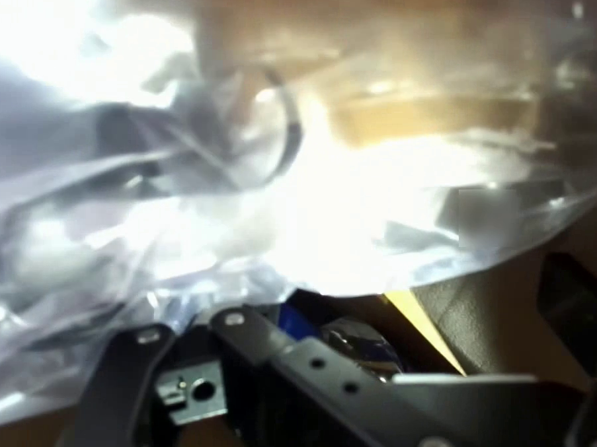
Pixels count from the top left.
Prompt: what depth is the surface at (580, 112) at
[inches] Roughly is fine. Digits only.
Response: 5

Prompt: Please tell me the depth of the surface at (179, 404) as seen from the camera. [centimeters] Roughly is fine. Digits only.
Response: 11

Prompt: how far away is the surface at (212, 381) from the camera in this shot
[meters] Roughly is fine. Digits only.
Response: 0.11

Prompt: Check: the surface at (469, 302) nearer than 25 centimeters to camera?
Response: Yes

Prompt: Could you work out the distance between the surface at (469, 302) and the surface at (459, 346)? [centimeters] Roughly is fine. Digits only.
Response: 3

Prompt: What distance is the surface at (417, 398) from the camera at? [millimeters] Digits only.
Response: 89

